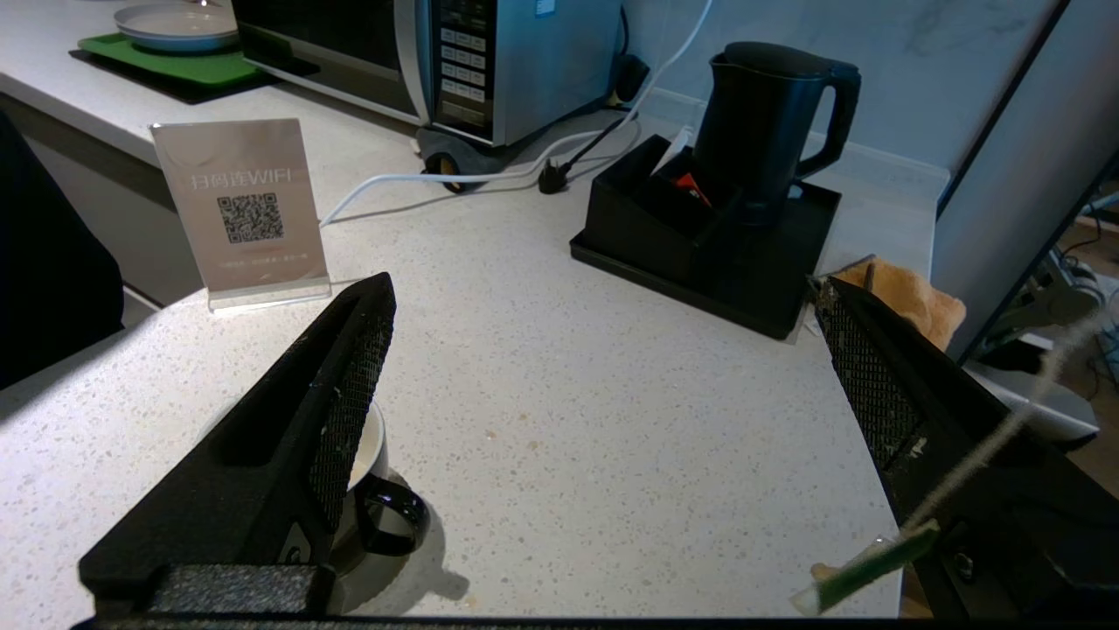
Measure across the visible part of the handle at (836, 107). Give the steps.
Real size: about 12.9 cm
Edges: (814, 172), (852, 65)
Apparent size = sqrt((852 - 814)^2 + (172 - 65)^2) = 114 px
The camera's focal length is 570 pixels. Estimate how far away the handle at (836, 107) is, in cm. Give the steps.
Depth = focal length * real size / apparent size = 570 * 12.9 / 114 = 64.5 cm
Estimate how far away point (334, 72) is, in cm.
77.3
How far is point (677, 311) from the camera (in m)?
0.547
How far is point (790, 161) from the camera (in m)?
0.640
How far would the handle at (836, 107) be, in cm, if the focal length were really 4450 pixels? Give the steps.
Depth = focal length * real size / apparent size = 4450 * 12.9 / 114 = 503.6 cm
